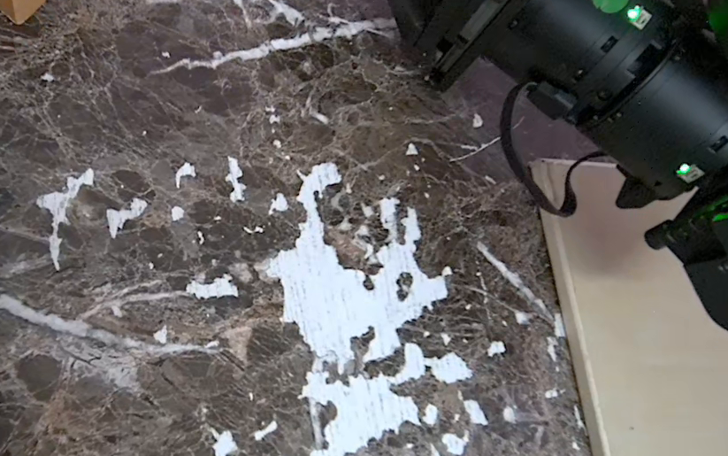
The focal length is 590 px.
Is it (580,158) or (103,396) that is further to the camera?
(580,158)

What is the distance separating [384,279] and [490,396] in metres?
0.076

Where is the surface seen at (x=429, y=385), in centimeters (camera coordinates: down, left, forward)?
(7.1, -2.8, 29.8)

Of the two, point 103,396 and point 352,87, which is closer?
point 103,396

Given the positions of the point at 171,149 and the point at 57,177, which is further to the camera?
the point at 171,149

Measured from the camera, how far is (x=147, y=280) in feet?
0.767

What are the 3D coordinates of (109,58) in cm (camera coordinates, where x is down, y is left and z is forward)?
(-7.2, 11.4, 25.4)

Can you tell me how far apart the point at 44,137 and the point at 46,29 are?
0.161 ft

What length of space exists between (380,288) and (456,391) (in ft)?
0.194

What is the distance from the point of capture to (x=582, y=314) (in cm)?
36.0

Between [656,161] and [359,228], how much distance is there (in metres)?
0.126

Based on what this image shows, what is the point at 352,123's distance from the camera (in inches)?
12.63

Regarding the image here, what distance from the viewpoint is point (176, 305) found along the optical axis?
0.780 feet

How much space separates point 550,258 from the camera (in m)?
0.368

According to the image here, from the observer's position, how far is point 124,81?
0.837ft

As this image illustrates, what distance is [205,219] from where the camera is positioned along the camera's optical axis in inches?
10.14

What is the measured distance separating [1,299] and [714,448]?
0.379 metres

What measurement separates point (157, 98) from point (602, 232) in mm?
261

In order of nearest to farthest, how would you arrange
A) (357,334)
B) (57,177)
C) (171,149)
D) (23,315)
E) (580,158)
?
(23,315) → (57,177) → (171,149) → (357,334) → (580,158)

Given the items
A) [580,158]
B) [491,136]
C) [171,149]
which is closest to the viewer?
[171,149]

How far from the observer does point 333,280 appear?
286 mm

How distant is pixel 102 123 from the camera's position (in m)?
0.243

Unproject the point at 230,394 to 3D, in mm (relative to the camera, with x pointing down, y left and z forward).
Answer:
(65, 55, 240)
